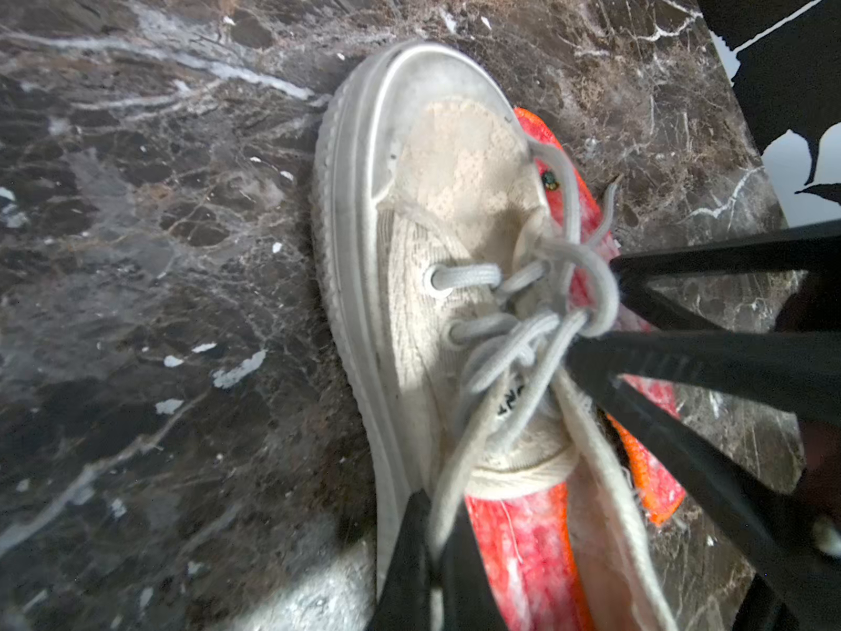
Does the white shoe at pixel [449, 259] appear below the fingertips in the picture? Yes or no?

no

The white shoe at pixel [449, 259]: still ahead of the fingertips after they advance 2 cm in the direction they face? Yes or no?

yes

